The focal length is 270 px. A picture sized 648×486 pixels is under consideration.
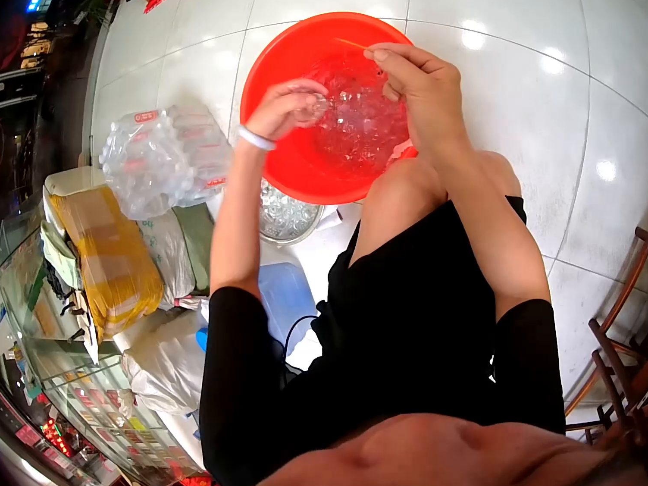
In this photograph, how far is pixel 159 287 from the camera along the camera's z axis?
0.743m

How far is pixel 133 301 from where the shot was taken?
24.99 inches

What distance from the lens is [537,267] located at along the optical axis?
0.224 metres

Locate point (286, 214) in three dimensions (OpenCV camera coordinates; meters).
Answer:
(-0.115, -0.086, 0.804)

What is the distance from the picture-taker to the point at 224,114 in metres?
0.877

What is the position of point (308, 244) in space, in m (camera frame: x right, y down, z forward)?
(-0.053, 0.004, 0.887)

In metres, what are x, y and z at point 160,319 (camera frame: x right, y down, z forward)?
(-0.642, 0.297, 0.860)

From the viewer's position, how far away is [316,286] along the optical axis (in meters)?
0.907

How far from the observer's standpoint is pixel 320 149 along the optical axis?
0.618 metres

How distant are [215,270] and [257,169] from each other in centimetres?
15.0

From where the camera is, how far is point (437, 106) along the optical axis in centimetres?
17.6

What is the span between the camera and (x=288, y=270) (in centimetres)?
88.9

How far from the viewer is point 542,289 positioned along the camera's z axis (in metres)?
0.225
